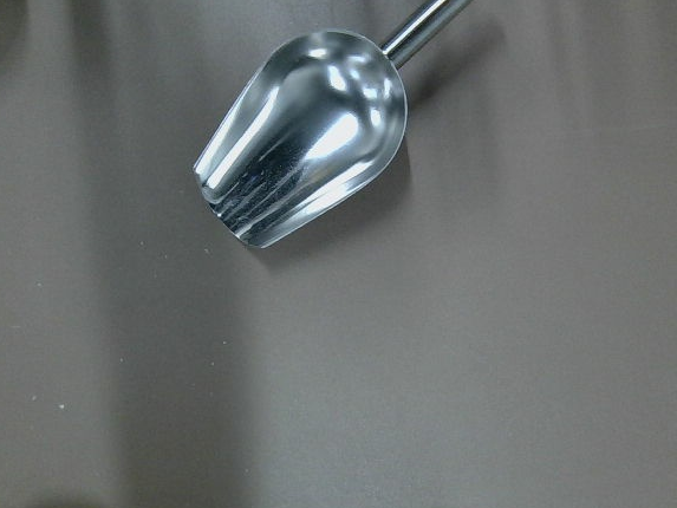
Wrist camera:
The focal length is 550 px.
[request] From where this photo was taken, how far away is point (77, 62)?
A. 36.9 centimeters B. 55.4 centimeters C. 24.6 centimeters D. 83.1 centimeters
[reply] A
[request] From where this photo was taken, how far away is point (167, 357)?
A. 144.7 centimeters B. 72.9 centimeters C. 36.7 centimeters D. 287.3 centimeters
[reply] C
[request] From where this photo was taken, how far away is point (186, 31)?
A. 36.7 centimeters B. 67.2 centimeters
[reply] A
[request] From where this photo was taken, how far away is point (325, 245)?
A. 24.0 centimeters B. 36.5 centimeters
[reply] B
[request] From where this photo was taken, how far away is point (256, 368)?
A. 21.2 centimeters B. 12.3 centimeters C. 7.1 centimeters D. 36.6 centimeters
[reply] D
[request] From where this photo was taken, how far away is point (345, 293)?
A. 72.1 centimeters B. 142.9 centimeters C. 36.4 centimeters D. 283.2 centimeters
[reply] C
